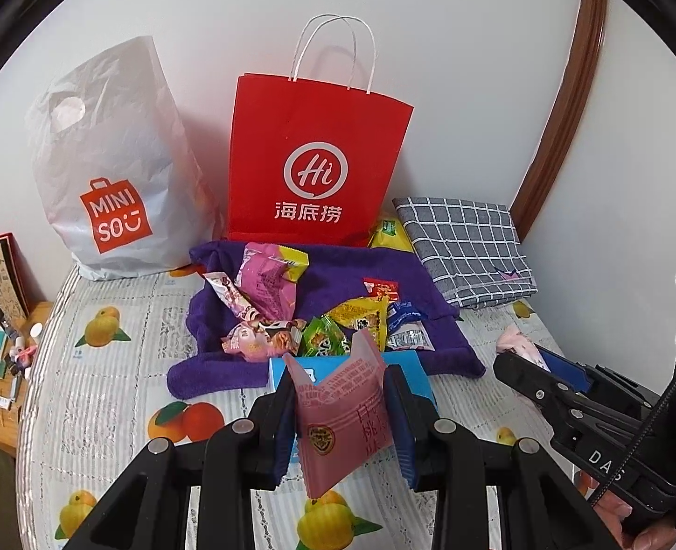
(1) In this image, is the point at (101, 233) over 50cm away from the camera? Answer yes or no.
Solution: no
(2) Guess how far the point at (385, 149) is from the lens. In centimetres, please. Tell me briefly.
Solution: Relative to the camera, the point at (385, 149) sits at a depth of 36.3cm.
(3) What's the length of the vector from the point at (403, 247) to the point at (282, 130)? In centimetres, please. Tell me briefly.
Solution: Measured point to point, the point at (403, 247) and the point at (282, 130) are 28.2cm apart.
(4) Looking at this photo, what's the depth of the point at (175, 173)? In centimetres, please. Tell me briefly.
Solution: From where the picture was taken, the point at (175, 173) is about 28.4cm away.
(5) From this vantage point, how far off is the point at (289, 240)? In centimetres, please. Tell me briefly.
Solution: The estimated depth of the point at (289, 240) from the camera is 42.5cm.
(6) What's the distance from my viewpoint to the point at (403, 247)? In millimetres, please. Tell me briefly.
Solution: Seen from the camera, the point at (403, 247) lies at a depth of 488mm.
